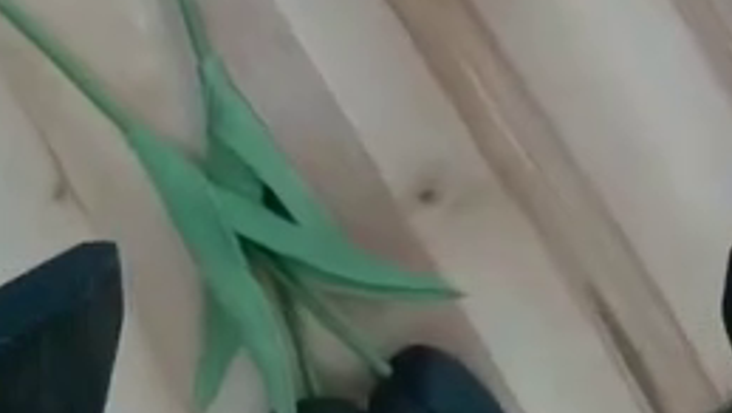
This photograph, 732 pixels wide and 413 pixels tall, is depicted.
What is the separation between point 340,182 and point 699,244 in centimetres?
12.1

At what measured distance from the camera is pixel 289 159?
0.30 m

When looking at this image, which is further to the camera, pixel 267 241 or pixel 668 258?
pixel 668 258

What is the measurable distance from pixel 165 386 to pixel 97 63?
0.355ft

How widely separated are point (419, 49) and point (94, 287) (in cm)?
21.9

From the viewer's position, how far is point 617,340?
30.9 centimetres

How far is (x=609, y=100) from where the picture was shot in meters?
0.30

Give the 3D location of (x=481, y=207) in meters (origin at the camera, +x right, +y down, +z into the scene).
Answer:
(0.038, 0.000, 0.305)

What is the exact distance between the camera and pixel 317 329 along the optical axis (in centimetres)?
29.6

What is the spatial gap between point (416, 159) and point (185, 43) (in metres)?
0.09

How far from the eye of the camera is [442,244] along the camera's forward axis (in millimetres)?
306

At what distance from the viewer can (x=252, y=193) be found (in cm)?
28.9

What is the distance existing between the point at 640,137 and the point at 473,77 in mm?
59

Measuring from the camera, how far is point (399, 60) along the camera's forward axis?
0.988ft

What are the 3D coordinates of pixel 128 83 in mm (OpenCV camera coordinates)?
(-78, -41, 300)

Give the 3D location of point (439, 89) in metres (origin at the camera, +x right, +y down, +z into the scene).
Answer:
(0.024, -0.039, 0.302)

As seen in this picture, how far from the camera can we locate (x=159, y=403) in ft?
1.01

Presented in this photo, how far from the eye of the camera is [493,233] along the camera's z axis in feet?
1.00

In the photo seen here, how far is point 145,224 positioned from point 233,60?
61 mm
